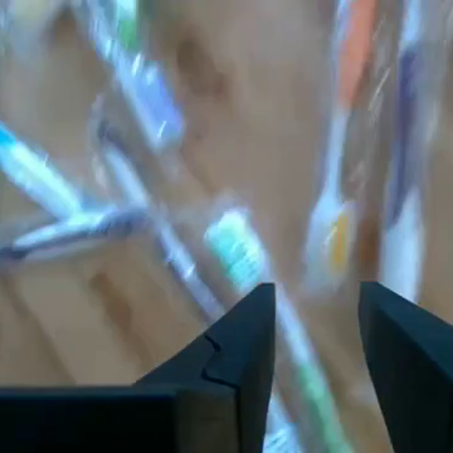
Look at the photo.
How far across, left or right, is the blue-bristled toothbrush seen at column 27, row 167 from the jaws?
The sideways correction needed to align the end effector with the blue-bristled toothbrush seen at column 27, row 167 is 13.2 cm to the left.
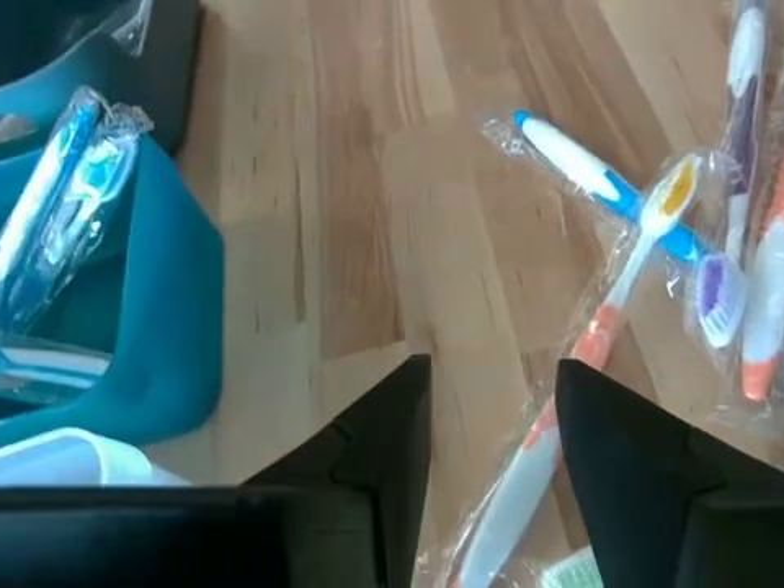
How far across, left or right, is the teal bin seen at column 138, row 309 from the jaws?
The sideways correction needed to align the end effector with the teal bin seen at column 138, row 309 is 11.9 cm to the left.
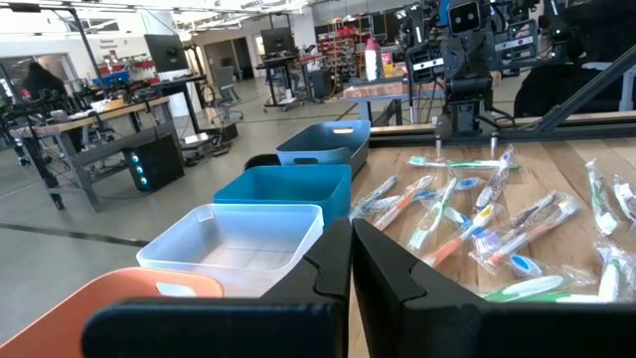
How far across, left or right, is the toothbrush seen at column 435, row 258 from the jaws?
The sideways correction needed to align the end effector with the toothbrush seen at column 435, row 258 is 12.0 cm to the right.
